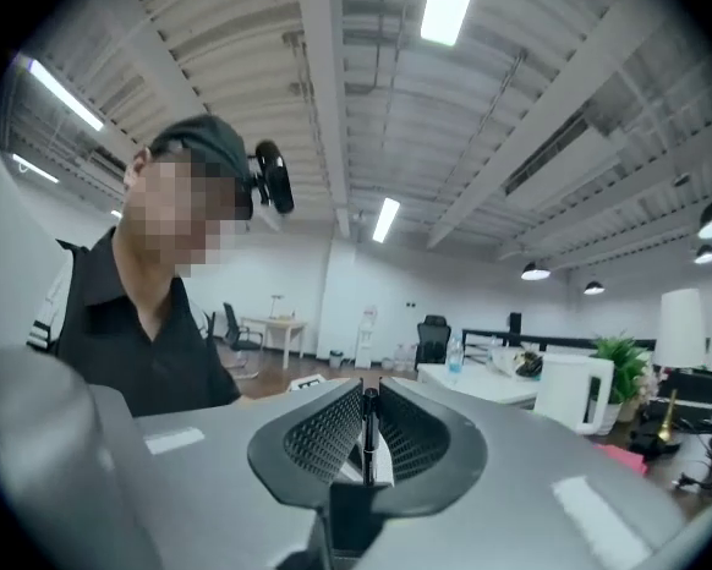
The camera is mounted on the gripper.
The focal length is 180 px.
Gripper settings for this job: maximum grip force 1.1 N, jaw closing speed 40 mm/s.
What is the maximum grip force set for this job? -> 1.1 N
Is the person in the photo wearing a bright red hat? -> No, the cap is dark.
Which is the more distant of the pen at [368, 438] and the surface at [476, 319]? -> the surface at [476, 319]
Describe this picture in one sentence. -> A wide-angle view from a gripper shows a slim black pen-like object between its dark textured jaws, with a person in a dark cap and dark collared shirt on the left and an office with desks, chairs and a plant behind.
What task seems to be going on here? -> Gripping a pen-like object
